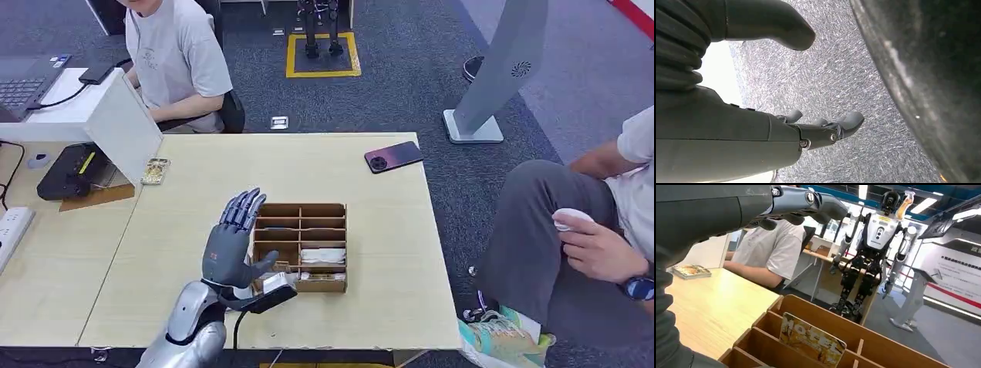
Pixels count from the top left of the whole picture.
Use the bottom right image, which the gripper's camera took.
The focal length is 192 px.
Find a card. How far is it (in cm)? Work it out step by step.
Position in the image: (813, 341)
Edges: (781, 324), (841, 357)
Apparent size = √((841 - 781)² + (357 - 324)²) = 68 px
Real size ≈ 4.6 cm
Depth = focal length × real size / apparent size = 192 × 4.6 / 68 = 13.0 cm
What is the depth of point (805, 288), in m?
2.91
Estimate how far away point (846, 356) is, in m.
0.15
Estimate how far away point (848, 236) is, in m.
1.93
